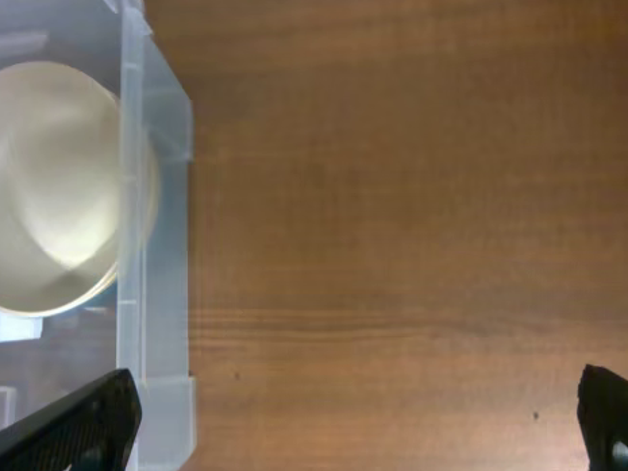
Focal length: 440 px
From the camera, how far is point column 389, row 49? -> 43.1 cm
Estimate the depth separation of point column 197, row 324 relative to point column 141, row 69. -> 9.4 cm
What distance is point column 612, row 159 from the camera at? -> 38.1 cm
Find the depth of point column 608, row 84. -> 39.3 cm
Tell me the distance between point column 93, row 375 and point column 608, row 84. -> 55.3 cm
